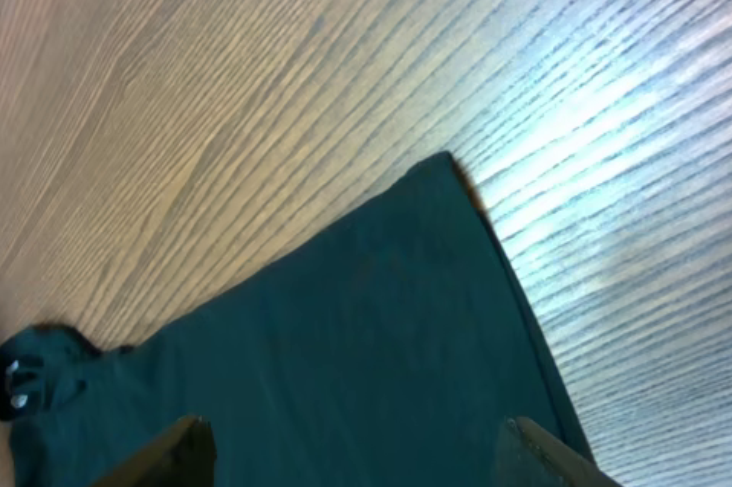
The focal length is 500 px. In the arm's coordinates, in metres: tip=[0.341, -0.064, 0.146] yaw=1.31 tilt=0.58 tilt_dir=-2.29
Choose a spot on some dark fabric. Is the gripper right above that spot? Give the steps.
Dark fabric: at (355, 367)
Spot straight below the gripper: (526, 282)
Error right in the image ≈ -0.091 m
Error up in the image ≈ -0.061 m
Image right, in the arm's axes = (cos(yaw), sin(yaw)) = (cos(1.31), sin(1.31)) = (0.258, 0.966)
Image up, in the arm's axes = (-sin(yaw), cos(yaw)) = (-0.966, 0.258)
Move = error right · image right + error up · image up = -0.091 · (0.258, 0.966) + (-0.061) · (-0.966, 0.258) = (0.035, -0.104) m
Goal = tip + move = (0.341, -0.064) + (0.035, -0.104) = (0.376, -0.168) m
Length of the move = √(0.035² + (-0.104)²) = 0.110 m
Lined up (within 0.02 m)? 0.110 ≥ 0.02, so no
